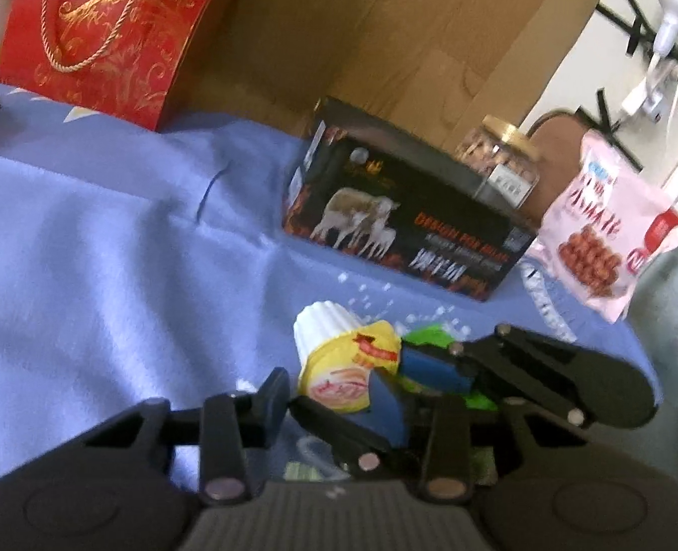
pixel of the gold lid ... x=511, y=136
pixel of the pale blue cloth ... x=74, y=245
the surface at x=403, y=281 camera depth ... 0.289 metres
